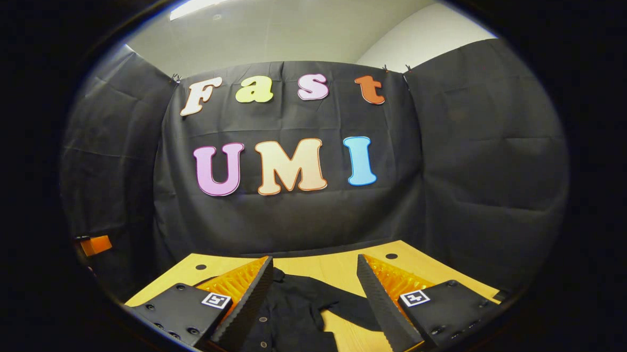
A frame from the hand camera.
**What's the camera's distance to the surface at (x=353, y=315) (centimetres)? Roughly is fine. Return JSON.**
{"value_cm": 30}

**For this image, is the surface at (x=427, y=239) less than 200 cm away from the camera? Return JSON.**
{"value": true}

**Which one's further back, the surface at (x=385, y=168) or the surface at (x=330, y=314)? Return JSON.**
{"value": "surface at (x=385, y=168)"}

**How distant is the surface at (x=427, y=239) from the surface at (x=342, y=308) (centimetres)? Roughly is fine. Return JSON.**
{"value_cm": 93}

